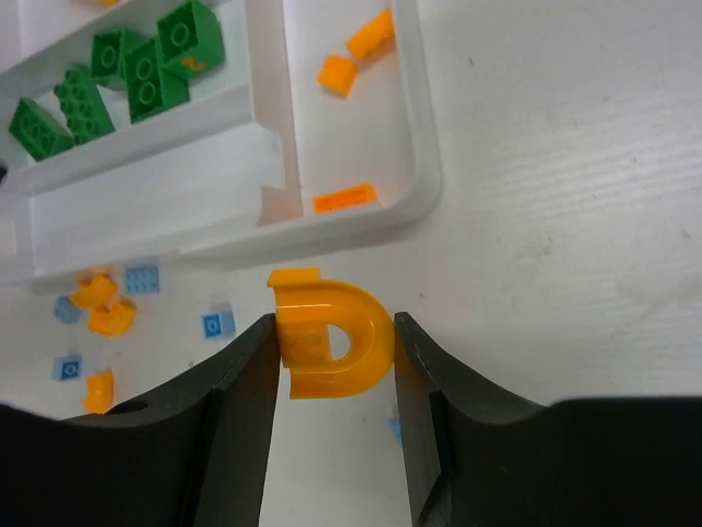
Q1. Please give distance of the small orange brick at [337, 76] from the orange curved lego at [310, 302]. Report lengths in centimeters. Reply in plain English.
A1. A straight line from the small orange brick at [337, 76] to the orange curved lego at [310, 302] would be 14.3 centimeters long.

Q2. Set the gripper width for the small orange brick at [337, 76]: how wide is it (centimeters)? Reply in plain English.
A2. From the image, the width of the small orange brick at [337, 76] is estimated at 1.8 centimeters.

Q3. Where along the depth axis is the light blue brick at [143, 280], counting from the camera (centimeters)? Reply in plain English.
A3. The z-distance from the camera to the light blue brick at [143, 280] is 29.5 centimeters.

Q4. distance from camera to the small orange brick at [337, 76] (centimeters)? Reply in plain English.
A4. The estimated depth of the small orange brick at [337, 76] from the camera is 22.6 centimeters.

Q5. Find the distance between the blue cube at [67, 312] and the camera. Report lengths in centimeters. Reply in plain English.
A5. The blue cube at [67, 312] sits 32.0 centimeters from the camera.

